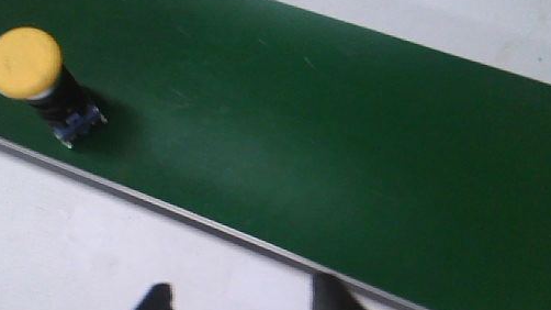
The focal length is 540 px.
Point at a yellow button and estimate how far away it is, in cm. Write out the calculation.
Position in the image: (23, 62)
Opposite edges: (24, 28), (24, 98)
Span in the image = 98 - 28 = 70 px
Real span ≈ 3.4 cm
Depth = focal length · real span / span in the image = 540 · 3.4 / 70 = 26.2 cm
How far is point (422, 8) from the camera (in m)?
0.416
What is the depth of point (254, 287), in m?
0.373
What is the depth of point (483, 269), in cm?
29.6
